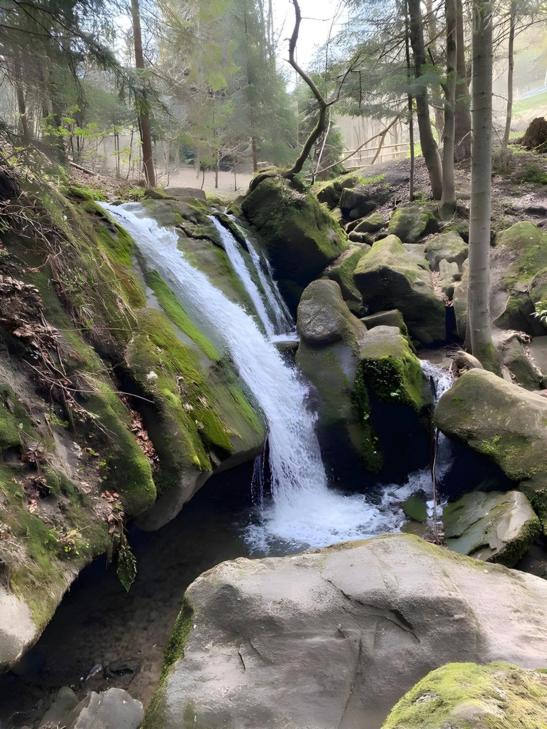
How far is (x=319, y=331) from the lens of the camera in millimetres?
7645

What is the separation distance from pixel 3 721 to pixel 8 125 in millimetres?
5368

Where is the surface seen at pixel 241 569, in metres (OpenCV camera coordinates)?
(-0.23, 1.49, 3.34)

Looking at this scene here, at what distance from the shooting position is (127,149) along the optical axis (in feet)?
46.3

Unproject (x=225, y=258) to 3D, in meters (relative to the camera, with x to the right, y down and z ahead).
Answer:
(-0.96, -2.11, 9.23)

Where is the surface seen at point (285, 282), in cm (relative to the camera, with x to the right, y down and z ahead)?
(28, -192, 1083)

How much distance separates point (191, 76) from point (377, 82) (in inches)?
199

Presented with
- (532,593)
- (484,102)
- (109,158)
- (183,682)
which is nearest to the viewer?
(183,682)

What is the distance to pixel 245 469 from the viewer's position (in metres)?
6.54

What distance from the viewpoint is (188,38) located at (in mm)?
7516

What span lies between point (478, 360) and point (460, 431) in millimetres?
2522

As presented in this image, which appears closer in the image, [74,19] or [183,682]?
[183,682]

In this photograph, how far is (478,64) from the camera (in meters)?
6.97

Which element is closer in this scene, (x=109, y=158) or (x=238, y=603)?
(x=238, y=603)

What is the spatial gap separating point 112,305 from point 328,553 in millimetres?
3757

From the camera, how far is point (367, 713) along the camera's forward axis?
8.13 feet

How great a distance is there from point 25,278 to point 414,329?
25.1 ft

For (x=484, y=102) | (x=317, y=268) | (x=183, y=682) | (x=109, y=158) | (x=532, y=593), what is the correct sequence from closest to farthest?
1. (x=183, y=682)
2. (x=532, y=593)
3. (x=484, y=102)
4. (x=317, y=268)
5. (x=109, y=158)

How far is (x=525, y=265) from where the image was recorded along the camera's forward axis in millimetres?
9641

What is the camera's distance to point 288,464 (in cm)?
675

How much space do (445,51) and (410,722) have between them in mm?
16399

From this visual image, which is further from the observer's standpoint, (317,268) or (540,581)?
(317,268)

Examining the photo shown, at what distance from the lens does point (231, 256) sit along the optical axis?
9547 mm
